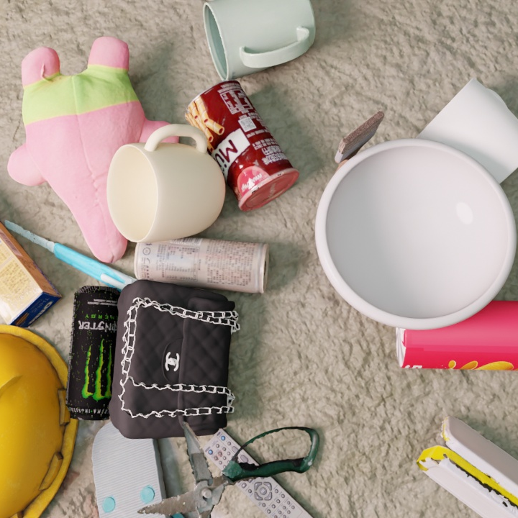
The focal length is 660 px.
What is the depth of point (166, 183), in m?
0.614
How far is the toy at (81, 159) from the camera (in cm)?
71.4
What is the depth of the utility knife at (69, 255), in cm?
73.6
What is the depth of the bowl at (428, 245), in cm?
61.7
